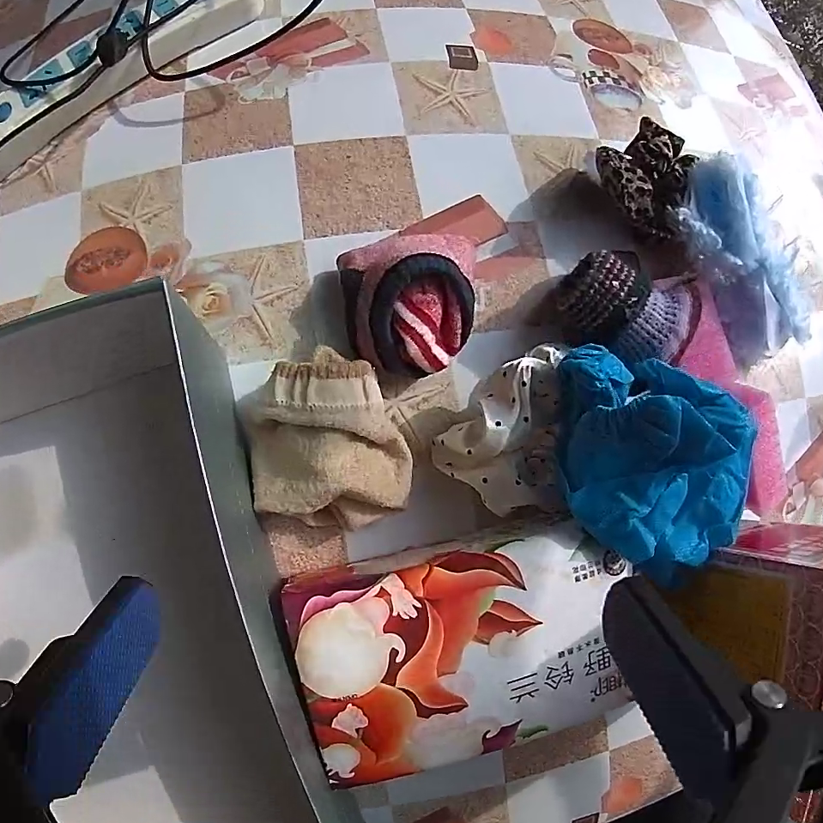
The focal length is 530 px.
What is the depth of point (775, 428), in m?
0.22
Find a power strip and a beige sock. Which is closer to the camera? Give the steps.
Power strip: at (232, 2), depth ≈ 24.8 cm
Beige sock: at (329, 455), depth ≈ 21.6 cm
Depths: 21.6 < 24.8
Closer to the camera: beige sock
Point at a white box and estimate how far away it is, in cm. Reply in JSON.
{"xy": [66, 451], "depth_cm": 24.5}
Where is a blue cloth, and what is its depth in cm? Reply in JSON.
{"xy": [652, 451], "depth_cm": 17.4}
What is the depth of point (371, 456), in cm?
22.9
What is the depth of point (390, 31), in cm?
28.2
